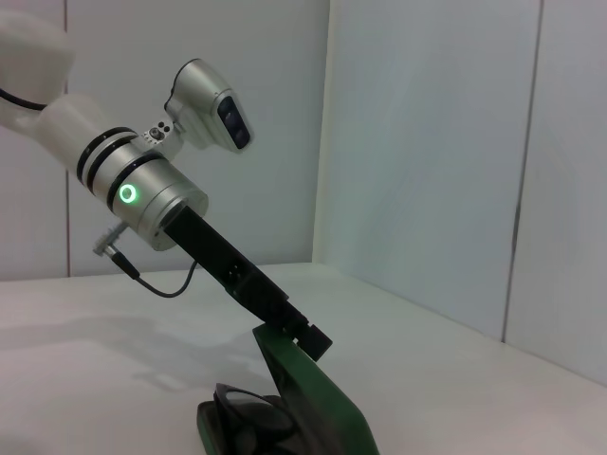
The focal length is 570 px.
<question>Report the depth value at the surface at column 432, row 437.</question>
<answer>0.440 metres</answer>
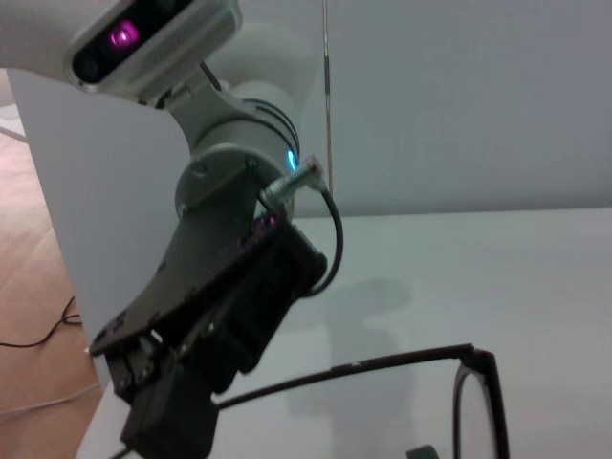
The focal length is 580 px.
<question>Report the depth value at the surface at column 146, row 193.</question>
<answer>0.756 metres</answer>
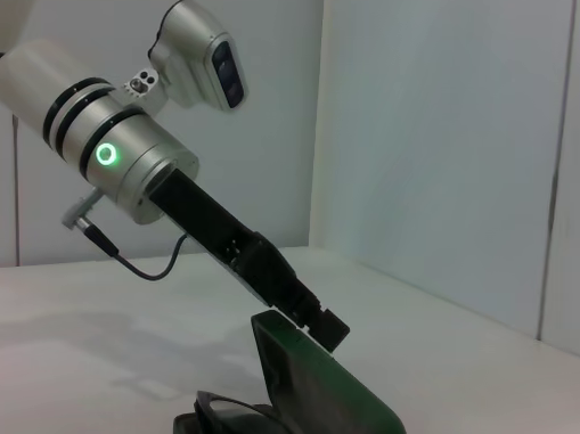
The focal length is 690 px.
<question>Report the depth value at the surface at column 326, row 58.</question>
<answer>0.919 metres</answer>
